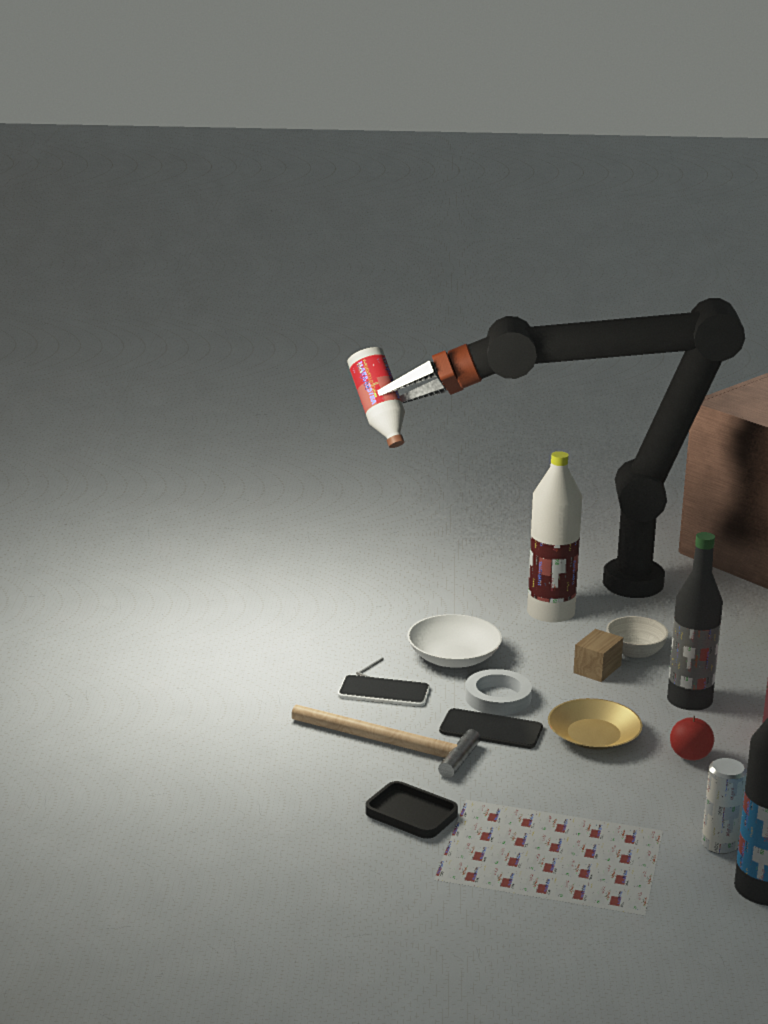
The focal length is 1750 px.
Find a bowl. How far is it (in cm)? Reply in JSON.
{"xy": [454, 640], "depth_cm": 308.9}
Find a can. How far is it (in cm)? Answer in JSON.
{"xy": [724, 805], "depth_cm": 248.1}
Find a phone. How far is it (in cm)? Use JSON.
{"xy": [384, 690], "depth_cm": 292.1}
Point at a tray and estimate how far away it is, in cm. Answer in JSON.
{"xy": [411, 809], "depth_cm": 260.8}
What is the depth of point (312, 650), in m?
3.062
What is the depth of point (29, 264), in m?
5.236
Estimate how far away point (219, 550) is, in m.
3.430
